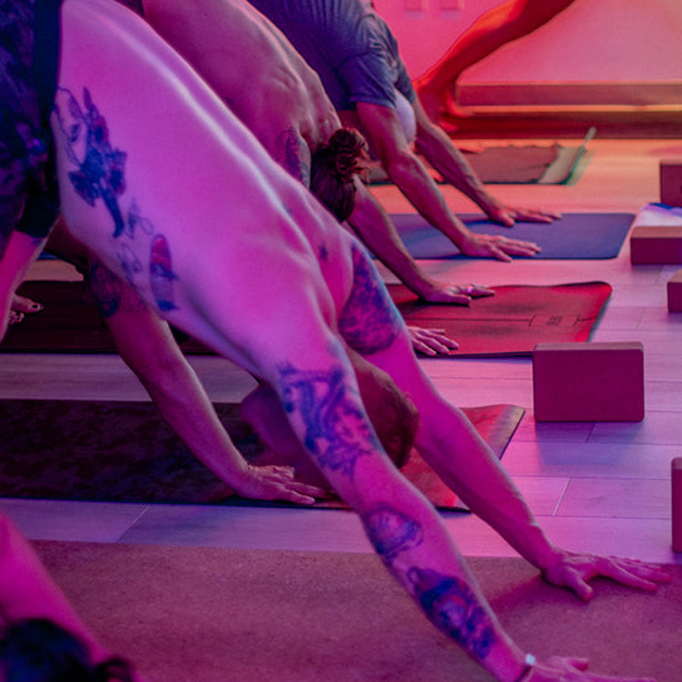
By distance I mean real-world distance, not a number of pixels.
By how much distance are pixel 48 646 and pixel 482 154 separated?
5.11 meters

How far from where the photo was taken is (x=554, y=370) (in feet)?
10.5

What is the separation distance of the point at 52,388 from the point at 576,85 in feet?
15.1

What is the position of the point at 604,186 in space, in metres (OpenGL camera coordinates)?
(1.12, 0.65, -5.85)

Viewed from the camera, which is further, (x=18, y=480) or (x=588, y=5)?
(x=588, y=5)

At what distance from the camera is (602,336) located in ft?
12.6

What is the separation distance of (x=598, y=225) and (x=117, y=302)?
2.76m

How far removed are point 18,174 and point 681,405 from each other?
1.77 metres

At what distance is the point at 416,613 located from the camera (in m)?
2.37

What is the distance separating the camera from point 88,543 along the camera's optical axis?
2.71m

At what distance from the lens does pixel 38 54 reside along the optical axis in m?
2.05

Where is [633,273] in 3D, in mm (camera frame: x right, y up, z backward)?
(952, 218, -4507)

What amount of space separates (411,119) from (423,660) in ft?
8.34

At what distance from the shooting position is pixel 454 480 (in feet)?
7.45

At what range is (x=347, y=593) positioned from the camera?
96.3 inches

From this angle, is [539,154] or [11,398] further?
[539,154]

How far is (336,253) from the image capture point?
210 cm

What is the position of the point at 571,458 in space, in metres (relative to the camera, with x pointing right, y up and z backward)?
(0.50, -0.25, -3.00)

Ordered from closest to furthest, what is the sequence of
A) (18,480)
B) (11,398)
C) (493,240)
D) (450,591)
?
(450,591) → (18,480) → (11,398) → (493,240)

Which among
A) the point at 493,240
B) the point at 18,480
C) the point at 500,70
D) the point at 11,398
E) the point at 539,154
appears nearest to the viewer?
the point at 18,480

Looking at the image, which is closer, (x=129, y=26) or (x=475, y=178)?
(x=129, y=26)

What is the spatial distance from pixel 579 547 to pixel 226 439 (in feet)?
2.57

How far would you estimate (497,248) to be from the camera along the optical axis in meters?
4.73
